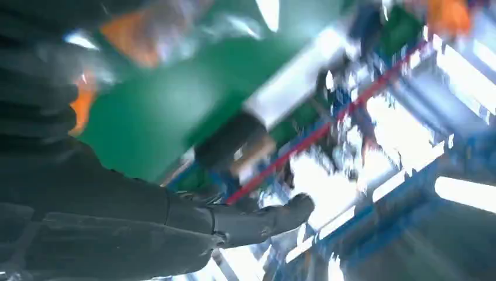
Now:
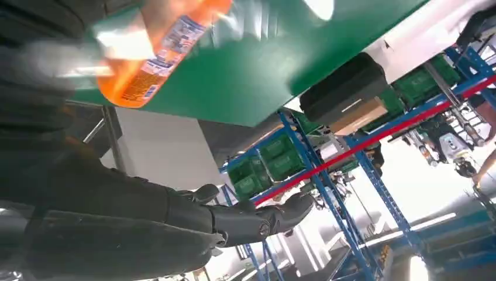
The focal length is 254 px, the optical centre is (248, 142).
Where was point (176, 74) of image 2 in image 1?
hidden
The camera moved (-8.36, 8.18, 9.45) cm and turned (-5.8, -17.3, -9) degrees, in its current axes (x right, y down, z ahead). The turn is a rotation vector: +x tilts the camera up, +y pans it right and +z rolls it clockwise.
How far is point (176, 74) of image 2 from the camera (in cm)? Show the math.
Same point in image 1: hidden, so can't triangulate
Depth ≈ 46.2 cm
